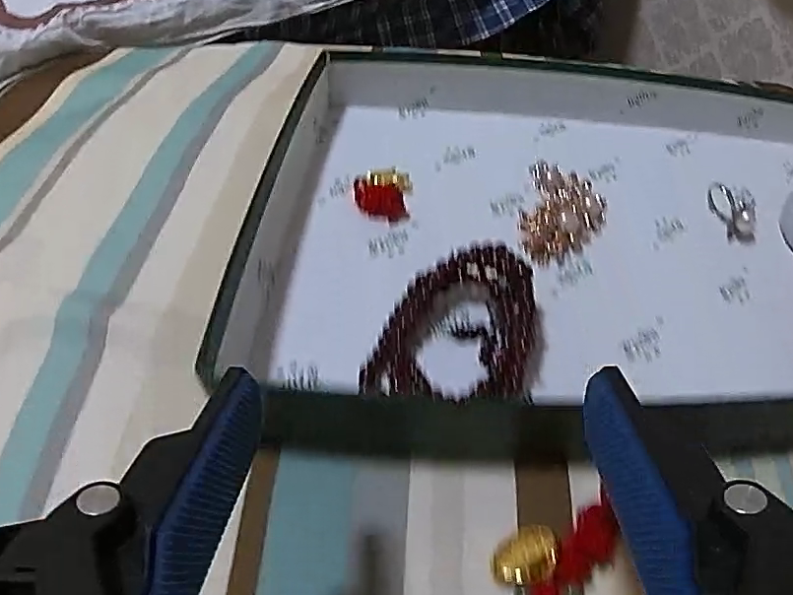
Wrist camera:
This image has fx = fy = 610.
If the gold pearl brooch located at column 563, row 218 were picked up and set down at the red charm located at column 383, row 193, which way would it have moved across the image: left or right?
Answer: Left
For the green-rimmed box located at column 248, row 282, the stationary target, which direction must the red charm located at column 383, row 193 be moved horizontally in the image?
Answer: Left
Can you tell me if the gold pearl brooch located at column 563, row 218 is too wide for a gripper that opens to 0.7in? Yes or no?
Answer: Yes
